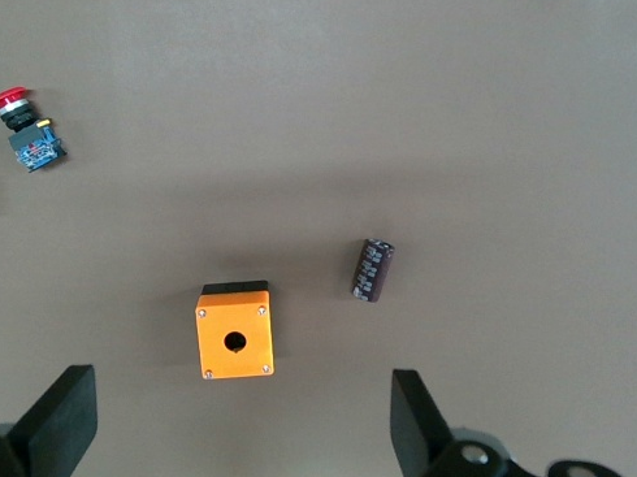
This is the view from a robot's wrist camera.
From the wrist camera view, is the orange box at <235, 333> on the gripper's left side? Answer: Yep
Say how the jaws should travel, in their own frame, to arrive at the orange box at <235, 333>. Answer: 3.2 cm to the left, 11.7 cm down, 33.5 cm forward
